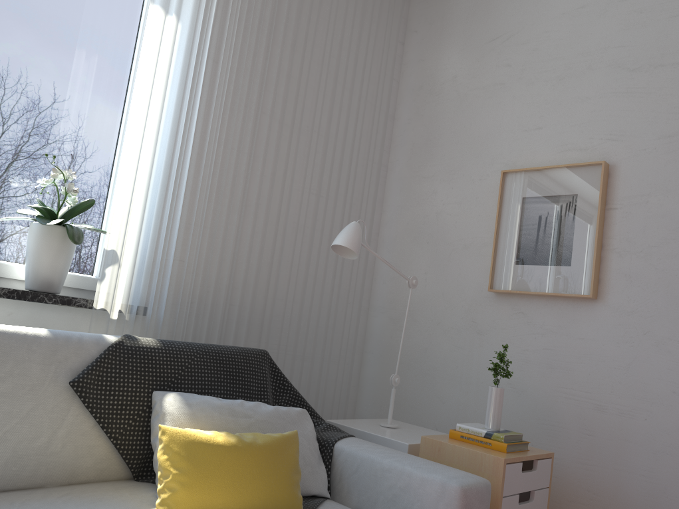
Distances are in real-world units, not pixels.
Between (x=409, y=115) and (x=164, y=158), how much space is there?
4.59 feet

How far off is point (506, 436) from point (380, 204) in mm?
1460

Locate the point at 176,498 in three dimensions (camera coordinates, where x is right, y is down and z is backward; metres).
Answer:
(-0.38, 0.56, -1.35)

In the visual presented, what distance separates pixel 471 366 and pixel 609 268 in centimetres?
69

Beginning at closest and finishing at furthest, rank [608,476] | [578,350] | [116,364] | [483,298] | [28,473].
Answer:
[28,473]
[116,364]
[608,476]
[578,350]
[483,298]

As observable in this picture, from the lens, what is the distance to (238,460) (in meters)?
1.43

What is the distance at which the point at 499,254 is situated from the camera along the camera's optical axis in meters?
2.47

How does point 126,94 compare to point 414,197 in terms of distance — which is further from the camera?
point 414,197

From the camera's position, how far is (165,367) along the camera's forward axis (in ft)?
5.73

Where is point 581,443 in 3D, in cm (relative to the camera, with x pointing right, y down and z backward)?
(88, 69, -214)

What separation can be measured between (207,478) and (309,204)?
4.64 ft

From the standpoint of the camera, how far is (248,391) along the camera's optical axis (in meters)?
1.95

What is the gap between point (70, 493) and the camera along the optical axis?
1435 mm

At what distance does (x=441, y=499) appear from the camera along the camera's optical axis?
5.09ft

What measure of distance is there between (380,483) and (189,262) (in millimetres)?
1023

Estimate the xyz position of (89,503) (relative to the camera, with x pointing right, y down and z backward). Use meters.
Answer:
(-0.59, 0.58, -1.37)

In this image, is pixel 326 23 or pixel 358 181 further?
pixel 358 181

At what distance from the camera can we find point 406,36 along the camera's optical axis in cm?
314

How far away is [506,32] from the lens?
271 centimetres

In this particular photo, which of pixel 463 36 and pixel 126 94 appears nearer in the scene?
pixel 126 94

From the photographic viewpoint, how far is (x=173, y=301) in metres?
2.09

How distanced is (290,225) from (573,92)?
4.22 feet

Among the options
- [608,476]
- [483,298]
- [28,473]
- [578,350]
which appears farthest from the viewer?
[483,298]
